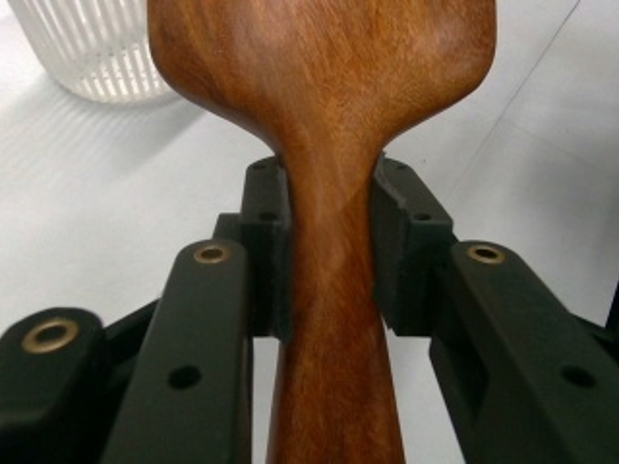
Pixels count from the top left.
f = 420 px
Could you estimate how far point (4, 399) is from the camera?
0.048 meters
Which is at less depth: point (416, 401) or point (382, 134)?
Point (382, 134)
Let me know whether point (527, 399) is farther from the camera than 0.031 meters. Yes or no?
Yes
